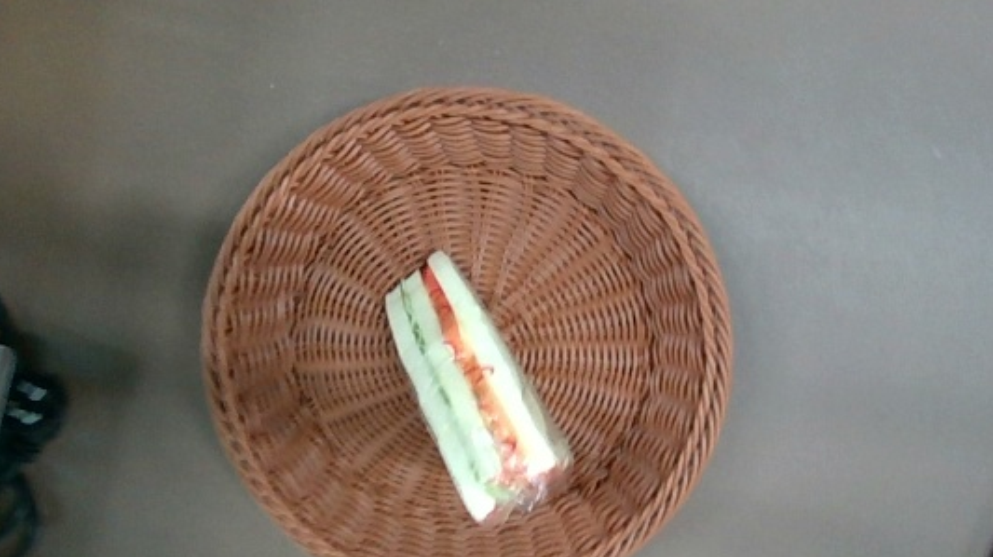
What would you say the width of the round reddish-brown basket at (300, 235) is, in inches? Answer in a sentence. The real-world width of the round reddish-brown basket at (300, 235) is close to 11.4 in.
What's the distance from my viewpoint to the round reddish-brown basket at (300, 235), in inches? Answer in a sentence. Along the camera's viewing axis, the round reddish-brown basket at (300, 235) is 16.3 in out.
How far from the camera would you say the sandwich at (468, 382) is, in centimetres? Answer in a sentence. In camera coordinates, the sandwich at (468, 382) has a depth of 36.3 cm.
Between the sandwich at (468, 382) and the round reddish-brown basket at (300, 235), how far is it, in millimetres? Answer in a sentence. distance from the round reddish-brown basket at (300, 235) to the sandwich at (468, 382) is roughly 139 mm
